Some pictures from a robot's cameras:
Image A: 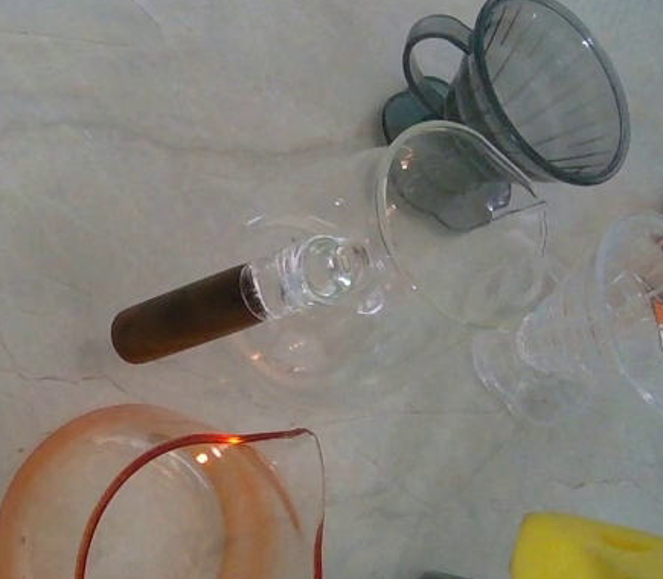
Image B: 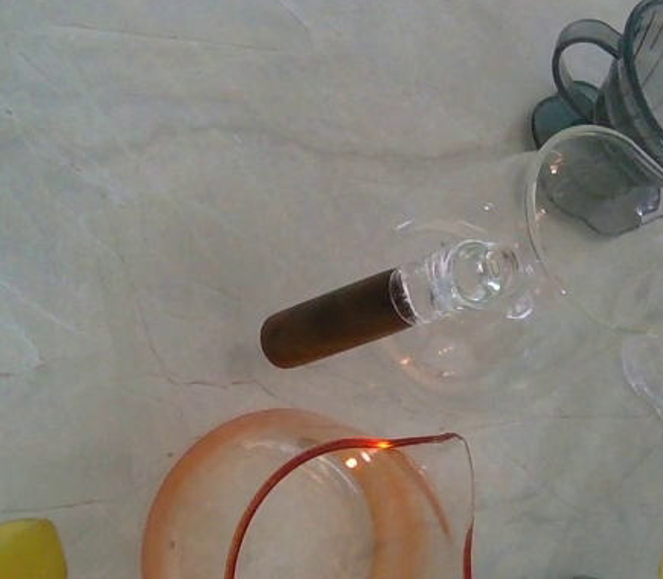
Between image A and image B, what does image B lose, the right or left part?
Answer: Right
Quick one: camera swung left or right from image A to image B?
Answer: Left
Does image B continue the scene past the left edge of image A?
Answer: Yes
